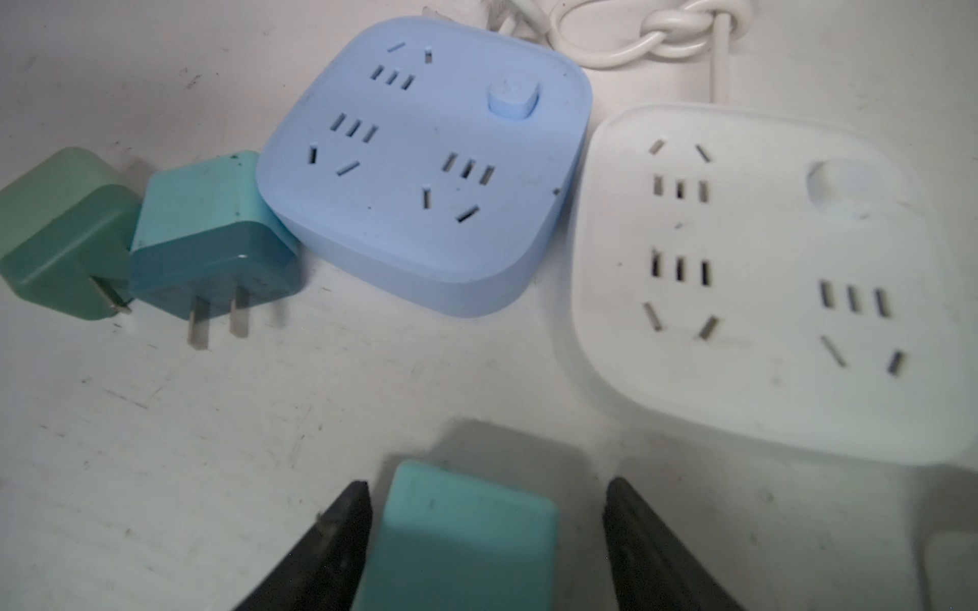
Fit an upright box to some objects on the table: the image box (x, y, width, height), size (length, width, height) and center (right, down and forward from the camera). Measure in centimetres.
teal charger plug: [129, 151, 173, 198], [5.3, 4.2, 2.7], [-8.8, -1.7, 11.7] cm

